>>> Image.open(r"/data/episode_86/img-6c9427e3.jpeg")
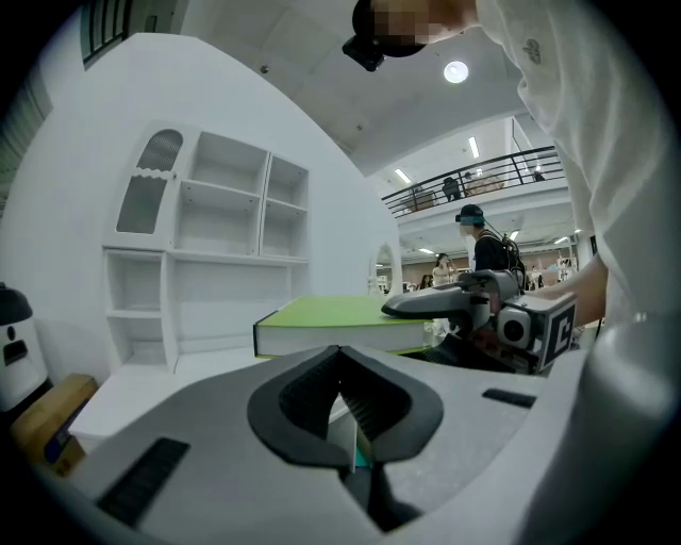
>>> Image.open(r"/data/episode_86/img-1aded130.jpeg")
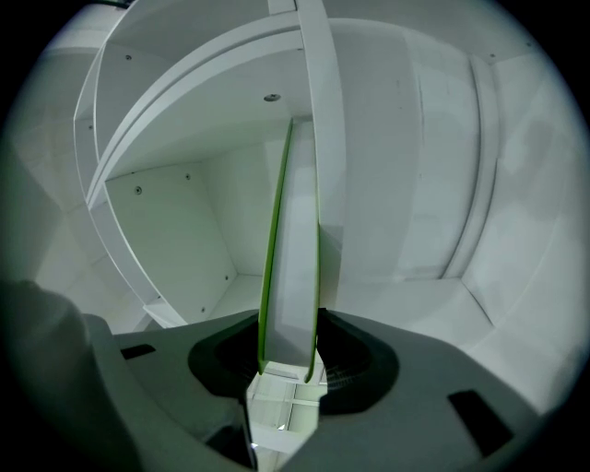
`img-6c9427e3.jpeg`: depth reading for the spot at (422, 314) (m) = 0.13
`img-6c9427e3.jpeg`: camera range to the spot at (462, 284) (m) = 0.15
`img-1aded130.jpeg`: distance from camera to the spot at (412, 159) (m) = 0.23
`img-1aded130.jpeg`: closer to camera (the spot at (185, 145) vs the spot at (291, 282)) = spot at (291, 282)
